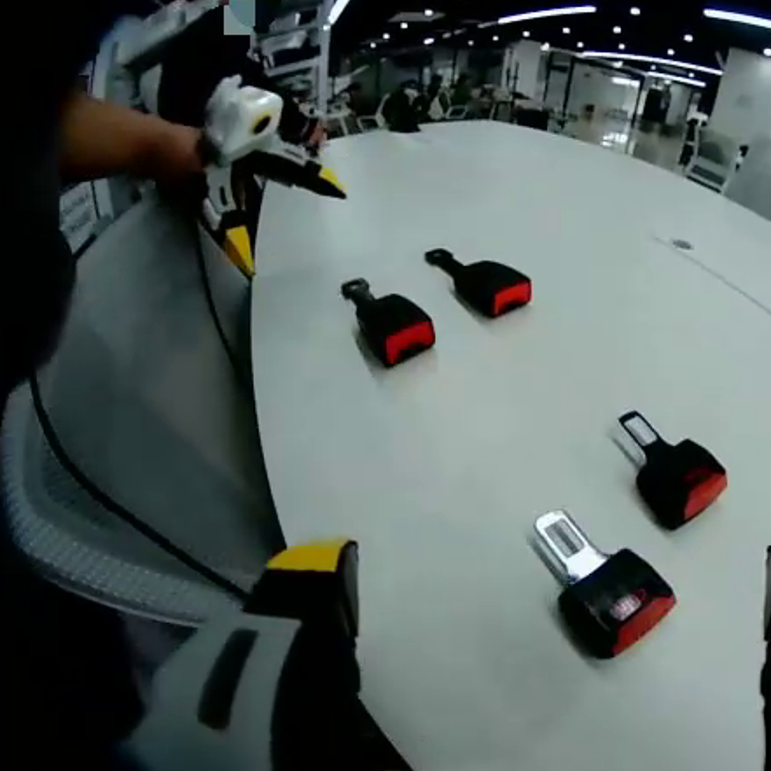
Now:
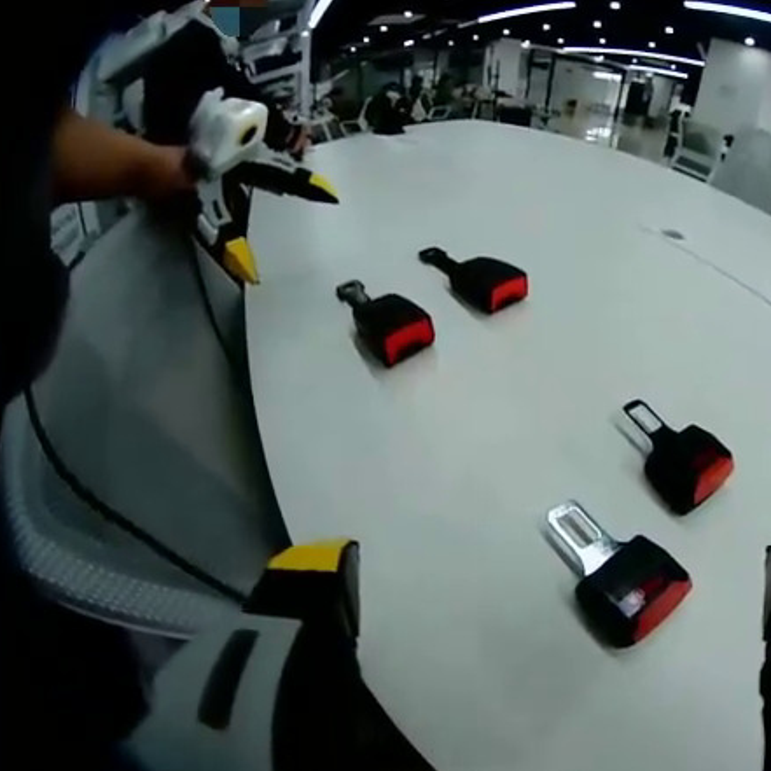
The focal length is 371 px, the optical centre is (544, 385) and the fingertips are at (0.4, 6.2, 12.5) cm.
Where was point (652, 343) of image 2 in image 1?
[654, 354]
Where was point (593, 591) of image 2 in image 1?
[575, 602]
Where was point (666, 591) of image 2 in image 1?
[650, 606]
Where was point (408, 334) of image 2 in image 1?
[408, 336]
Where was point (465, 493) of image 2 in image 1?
[459, 497]
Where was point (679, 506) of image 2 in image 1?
[669, 521]
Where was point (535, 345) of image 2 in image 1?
[536, 351]
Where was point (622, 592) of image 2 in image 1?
[605, 603]
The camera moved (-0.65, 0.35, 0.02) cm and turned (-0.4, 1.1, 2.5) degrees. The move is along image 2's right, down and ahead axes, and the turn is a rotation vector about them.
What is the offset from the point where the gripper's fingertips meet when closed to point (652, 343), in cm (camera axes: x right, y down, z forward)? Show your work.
In image 1: (654, 354)
Lens distortion: small
With the camera's turn undone = (654, 354) rotated by (0.4, -1.1, -2.5) degrees = (645, 347)
Shift in x = 645 - 652 = -7 px, too small to triangulate
Depth ≈ 33.2 cm
Right of the camera ≈ 10.1 cm
Down from the camera ≈ -3.9 cm
Offset = (right, down, depth) - fingertips = (10.1, -3.9, 33.2) - (0.4, 6.2, 12.5) = (9.7, -10.1, 20.7) cm
Between the fingers? no
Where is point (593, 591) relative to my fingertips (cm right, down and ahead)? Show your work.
In image 1: (575, 602)
Lens distortion: significant, but it mostly cancels in the depth
With the camera's turn undone = (575, 602) rotated by (0.4, -1.1, -2.5) degrees = (577, 597)
Shift in x = 577 - 593 = -16 px
Pixels from centre = 577 - 544 = 33 px
Depth = (focal length * move right - pixels from centre * move ahead) / shift = (371 * (-0.65) - 33 * 0.02) / (-16) = (-241.15 - 0.66) / (-16) = -241.81 / (-16) = 15.1 cm
Right of the camera ≈ 2.3 cm
Down from the camera ≈ 9.5 cm
Offset = (right, down, depth) - fingertips = (2.3, 9.5, 15.1) - (0.4, 6.2, 12.5) = (1.9, 3.3, 2.6) cm
Between the fingers? no
